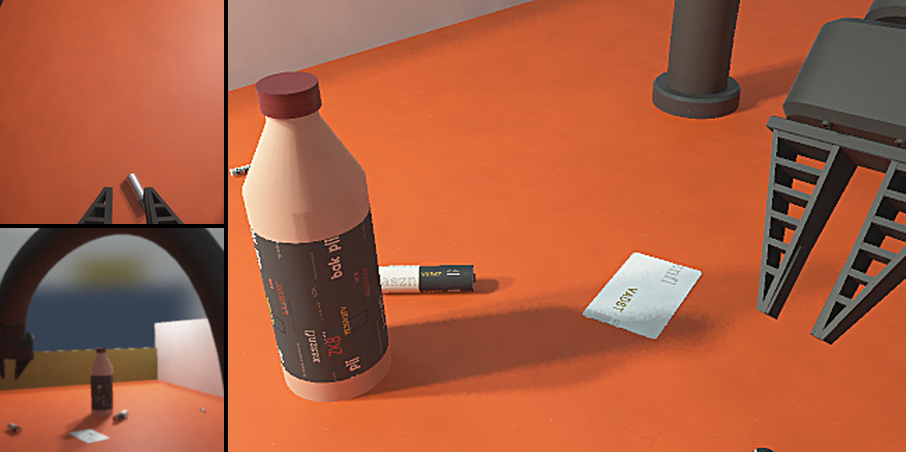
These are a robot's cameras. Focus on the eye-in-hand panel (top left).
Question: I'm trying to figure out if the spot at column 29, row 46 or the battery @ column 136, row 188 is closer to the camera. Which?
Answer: battery @ column 136, row 188

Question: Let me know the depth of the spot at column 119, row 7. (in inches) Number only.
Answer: 13.6

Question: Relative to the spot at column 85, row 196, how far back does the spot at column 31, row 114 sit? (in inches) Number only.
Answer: 1.9

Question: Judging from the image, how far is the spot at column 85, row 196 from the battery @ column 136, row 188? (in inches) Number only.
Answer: 2.8

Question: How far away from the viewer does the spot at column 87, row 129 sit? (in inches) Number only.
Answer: 10.9

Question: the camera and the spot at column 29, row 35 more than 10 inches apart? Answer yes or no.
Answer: Yes

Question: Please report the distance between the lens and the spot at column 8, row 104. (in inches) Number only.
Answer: 12.2

